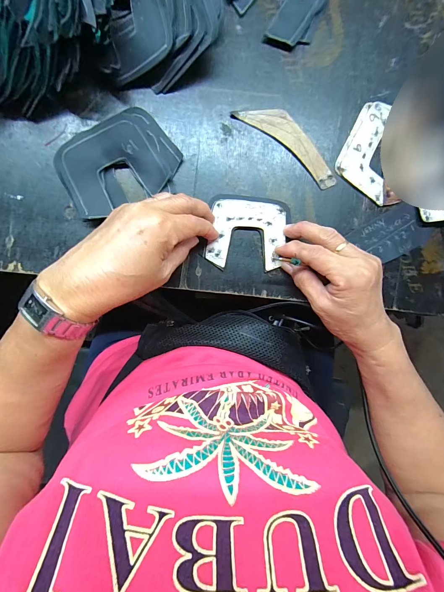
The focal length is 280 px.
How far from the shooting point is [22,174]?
0.28 m

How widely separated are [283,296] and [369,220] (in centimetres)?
12.8

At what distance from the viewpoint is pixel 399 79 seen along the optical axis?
0.30m

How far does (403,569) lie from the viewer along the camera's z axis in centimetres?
15.5

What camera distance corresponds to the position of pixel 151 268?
0.729 feet

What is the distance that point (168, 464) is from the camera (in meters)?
0.18

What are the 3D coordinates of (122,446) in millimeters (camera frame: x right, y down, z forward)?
(-70, 105, 194)

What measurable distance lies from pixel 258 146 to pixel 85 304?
234 mm

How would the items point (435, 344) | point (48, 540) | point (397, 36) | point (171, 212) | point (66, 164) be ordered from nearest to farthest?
point (48, 540) → point (171, 212) → point (66, 164) → point (397, 36) → point (435, 344)

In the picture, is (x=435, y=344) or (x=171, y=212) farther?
(x=435, y=344)

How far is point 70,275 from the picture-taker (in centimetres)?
20.6

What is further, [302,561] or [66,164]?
[66,164]

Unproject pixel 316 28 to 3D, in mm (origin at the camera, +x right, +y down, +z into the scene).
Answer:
(97, -274, 284)

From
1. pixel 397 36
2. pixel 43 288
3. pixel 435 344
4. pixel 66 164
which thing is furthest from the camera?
pixel 435 344

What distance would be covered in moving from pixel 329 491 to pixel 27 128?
1.330ft

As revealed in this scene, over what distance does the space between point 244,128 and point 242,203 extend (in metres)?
0.08

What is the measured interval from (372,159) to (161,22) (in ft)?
0.81

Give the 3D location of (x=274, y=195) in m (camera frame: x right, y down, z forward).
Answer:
(0.057, -0.109, 0.301)

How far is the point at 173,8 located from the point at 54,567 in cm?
40.6

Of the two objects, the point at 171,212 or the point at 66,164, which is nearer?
the point at 171,212

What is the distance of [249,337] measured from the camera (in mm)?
326

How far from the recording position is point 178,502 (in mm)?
166

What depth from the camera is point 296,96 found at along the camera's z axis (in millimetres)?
292
